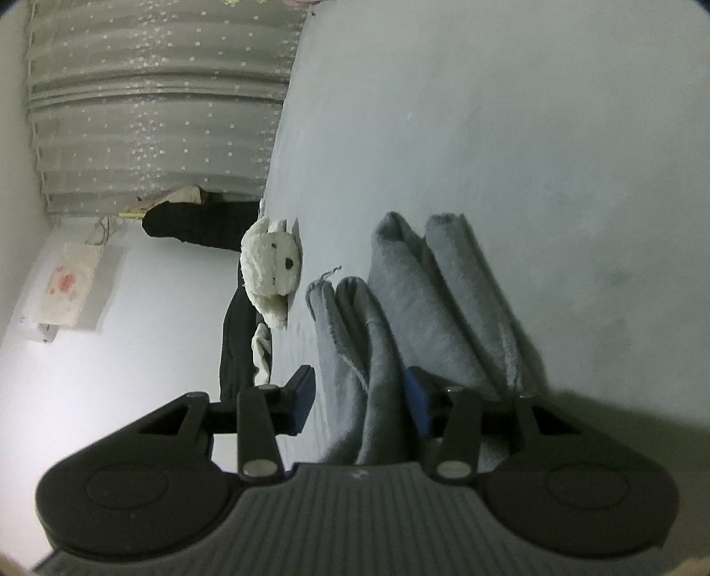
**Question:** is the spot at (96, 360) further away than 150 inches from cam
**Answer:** nope

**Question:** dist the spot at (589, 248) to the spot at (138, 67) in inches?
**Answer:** 98.9

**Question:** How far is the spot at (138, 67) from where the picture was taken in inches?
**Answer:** 55.7

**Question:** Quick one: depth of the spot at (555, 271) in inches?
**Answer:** 4.7

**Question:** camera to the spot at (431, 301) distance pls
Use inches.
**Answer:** 6.0

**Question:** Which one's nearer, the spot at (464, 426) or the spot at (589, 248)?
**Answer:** spot at (464, 426)

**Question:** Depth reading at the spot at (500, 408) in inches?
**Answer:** 3.3

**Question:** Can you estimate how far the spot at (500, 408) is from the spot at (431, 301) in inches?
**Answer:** 3.0

